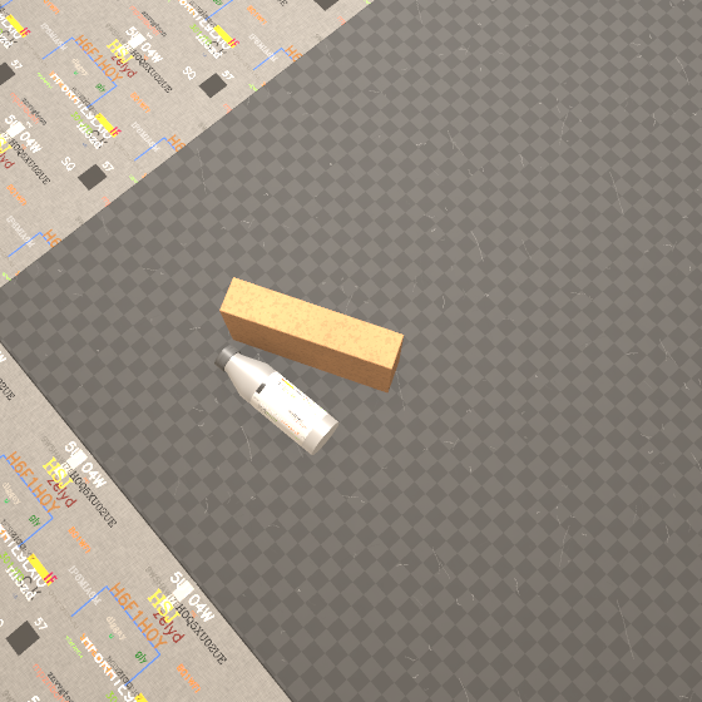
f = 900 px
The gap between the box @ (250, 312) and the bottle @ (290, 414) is 1.2 centimeters.
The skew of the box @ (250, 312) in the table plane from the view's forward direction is 70 degrees.
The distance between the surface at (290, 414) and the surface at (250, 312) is 12.4 centimeters.
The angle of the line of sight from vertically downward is 15 degrees.
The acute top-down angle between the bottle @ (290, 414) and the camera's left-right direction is 40 degrees.
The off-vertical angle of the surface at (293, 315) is 90 degrees.
